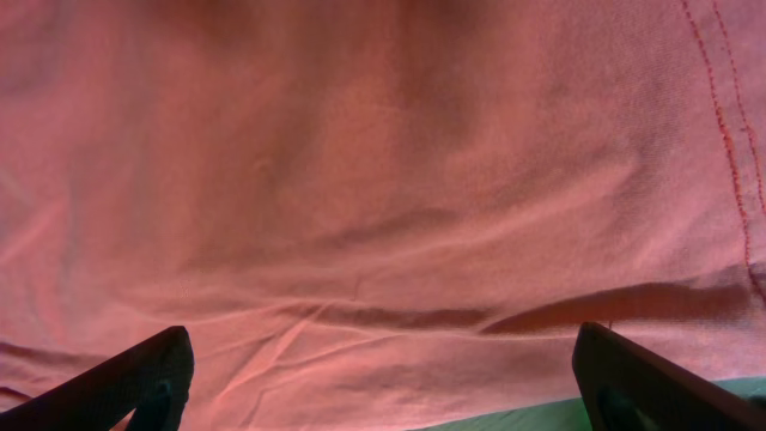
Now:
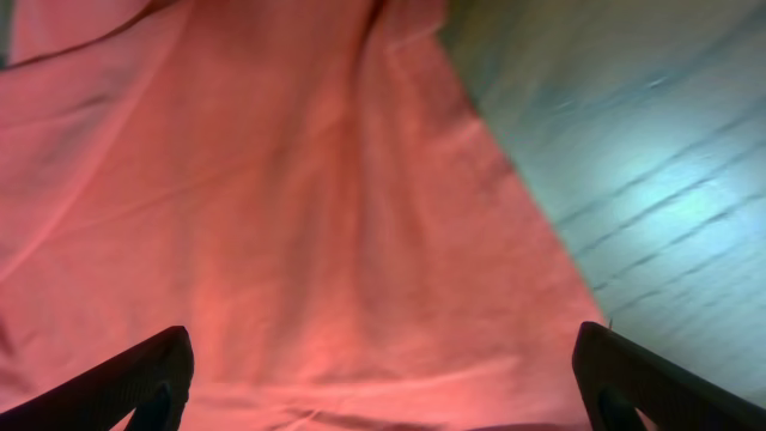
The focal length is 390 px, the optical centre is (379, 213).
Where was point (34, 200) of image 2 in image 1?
out of view
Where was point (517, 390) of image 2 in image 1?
[490, 382]
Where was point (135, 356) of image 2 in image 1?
on the gripper
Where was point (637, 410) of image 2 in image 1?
on the gripper
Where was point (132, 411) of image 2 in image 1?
on the gripper
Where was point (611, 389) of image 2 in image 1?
on the gripper
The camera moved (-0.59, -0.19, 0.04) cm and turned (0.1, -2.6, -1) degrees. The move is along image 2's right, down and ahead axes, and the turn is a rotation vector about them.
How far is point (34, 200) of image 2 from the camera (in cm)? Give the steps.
Same point in image 1: out of view, so can't triangulate
Estimated depth ≈ 23.8 cm
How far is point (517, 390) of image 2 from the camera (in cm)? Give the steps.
Same point in image 1: (490, 382)
Lens distortion: small
Without the rotation = (490, 382) rotated by (-0.1, 2.6, 1) degrees = (506, 387)
Shift in x = 506 − 517 = -11 px
Pixels from centre = 506 − 379 = 127 px
Depth = (focal length × move right − pixels from centre × move ahead) ÷ shift = (390 × (-0.59) − 127 × 0.04) ÷ (-11) = (-230.1 − 5.08) ÷ (-11) = -235.18 ÷ (-11) = 21.4 cm
